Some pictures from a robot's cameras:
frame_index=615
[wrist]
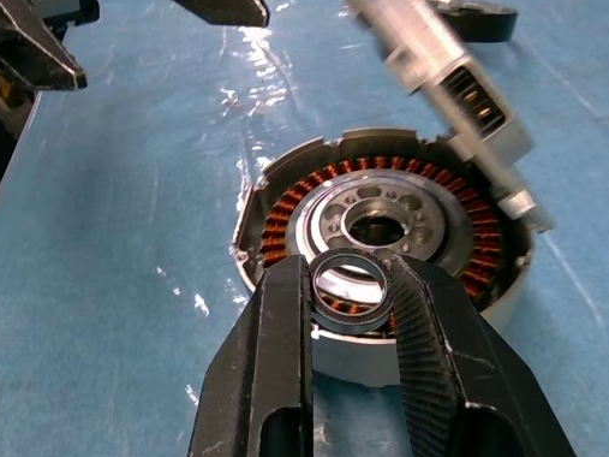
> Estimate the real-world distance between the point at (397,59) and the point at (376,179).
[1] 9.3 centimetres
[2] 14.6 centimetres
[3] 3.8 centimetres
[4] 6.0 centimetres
4
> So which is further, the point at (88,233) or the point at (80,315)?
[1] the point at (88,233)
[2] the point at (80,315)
1
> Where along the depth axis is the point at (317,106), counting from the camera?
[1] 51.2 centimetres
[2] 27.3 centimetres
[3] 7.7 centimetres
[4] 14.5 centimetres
2
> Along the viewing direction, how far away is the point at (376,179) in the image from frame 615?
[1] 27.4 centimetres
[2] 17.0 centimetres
2
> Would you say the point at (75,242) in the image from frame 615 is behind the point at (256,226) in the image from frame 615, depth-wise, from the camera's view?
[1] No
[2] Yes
2
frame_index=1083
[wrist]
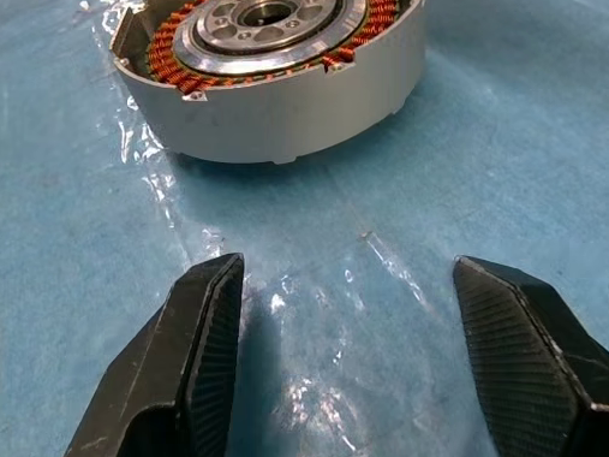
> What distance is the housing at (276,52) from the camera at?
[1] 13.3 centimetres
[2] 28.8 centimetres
1
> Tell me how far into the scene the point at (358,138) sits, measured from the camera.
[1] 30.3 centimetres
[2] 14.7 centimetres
2
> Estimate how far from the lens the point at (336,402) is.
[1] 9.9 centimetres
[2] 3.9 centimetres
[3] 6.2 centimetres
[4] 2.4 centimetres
1
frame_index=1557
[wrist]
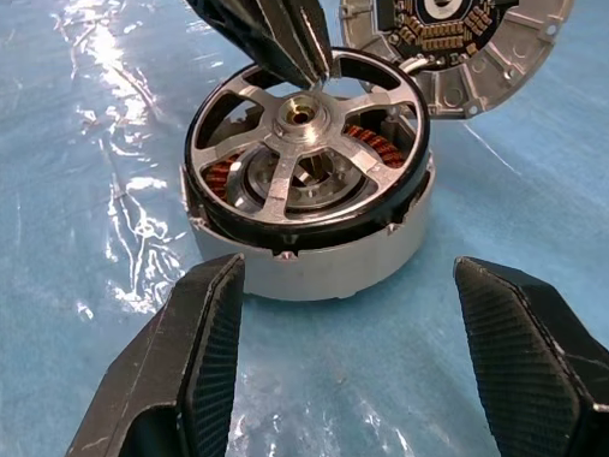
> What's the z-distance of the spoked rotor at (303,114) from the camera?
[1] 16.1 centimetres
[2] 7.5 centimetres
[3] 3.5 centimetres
1
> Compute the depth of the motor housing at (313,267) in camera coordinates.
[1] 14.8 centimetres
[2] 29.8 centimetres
1
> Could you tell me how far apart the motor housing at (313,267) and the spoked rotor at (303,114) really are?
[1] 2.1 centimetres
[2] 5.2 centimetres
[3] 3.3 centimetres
2
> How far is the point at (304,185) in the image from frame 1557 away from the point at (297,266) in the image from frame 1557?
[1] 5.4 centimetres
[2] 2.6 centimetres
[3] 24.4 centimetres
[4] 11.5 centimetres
2
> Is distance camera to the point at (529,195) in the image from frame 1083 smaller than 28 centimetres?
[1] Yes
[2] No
1
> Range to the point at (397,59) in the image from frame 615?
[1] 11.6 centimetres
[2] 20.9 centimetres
1
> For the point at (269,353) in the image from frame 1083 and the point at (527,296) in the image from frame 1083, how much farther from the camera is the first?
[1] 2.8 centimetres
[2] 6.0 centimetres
1
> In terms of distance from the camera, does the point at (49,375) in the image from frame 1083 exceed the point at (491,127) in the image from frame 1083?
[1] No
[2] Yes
1
